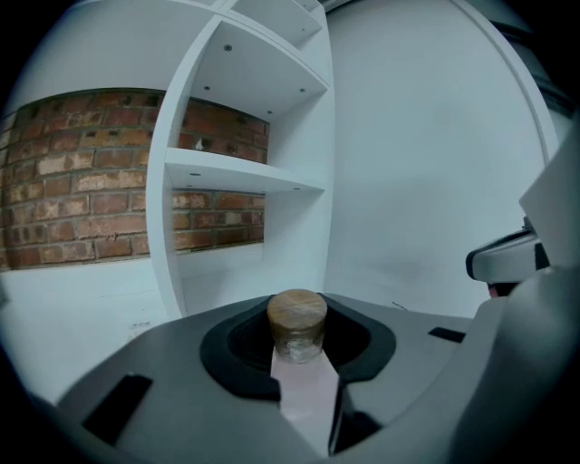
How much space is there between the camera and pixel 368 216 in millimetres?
510

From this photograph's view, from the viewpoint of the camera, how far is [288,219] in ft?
1.149

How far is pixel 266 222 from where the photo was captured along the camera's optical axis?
0.422m

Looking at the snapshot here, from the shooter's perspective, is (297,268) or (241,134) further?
(241,134)

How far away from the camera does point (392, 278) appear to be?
1.474 ft

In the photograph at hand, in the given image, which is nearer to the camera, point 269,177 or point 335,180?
point 269,177

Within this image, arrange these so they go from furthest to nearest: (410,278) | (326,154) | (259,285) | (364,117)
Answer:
(364,117)
(410,278)
(259,285)
(326,154)

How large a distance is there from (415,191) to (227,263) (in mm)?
667

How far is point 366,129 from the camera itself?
1.515ft

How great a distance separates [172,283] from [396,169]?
0.663 meters

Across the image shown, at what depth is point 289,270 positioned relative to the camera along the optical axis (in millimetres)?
362

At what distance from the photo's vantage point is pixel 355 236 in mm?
555

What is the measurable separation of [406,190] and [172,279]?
2.115 ft

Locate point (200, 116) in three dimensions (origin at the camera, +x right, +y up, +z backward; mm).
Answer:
(-276, 350, -298)

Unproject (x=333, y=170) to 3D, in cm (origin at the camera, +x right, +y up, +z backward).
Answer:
(9.1, 13.0, -27.6)

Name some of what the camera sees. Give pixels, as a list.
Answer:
- small bottle (297,318)

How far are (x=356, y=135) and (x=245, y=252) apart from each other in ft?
2.158

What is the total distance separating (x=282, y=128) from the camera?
1.127 feet
